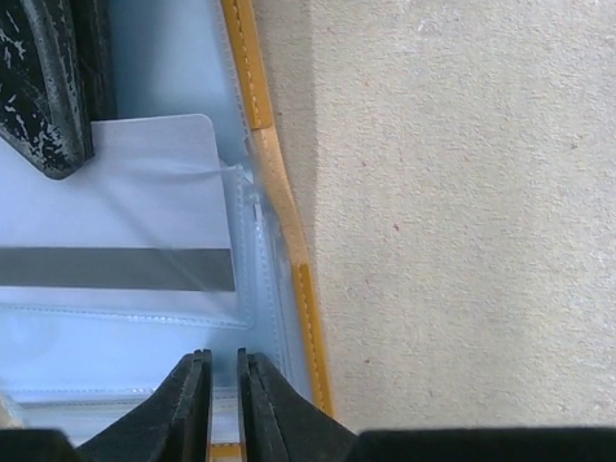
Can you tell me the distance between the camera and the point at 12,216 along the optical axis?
5.51 inches

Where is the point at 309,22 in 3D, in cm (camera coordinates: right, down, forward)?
(0.0, -5.8, 15.8)

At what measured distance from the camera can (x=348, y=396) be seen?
170mm

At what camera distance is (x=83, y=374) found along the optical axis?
156mm

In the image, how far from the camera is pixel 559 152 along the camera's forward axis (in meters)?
0.154

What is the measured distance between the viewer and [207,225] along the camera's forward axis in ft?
0.454

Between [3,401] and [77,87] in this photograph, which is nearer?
[77,87]

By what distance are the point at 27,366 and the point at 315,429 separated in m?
0.110

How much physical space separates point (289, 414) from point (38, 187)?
0.089 m

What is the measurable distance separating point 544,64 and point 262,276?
0.090m

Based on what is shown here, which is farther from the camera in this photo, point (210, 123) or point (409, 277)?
point (409, 277)

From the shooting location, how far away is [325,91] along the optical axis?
0.525 feet

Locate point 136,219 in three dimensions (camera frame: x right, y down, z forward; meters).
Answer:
(-0.043, -0.003, 0.138)

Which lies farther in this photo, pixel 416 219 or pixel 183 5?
pixel 416 219

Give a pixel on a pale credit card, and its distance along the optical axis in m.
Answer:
[89,207], 0.137 m

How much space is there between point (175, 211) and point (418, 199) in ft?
0.220

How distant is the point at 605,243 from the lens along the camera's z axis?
6.11 inches

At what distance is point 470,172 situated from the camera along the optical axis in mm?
157
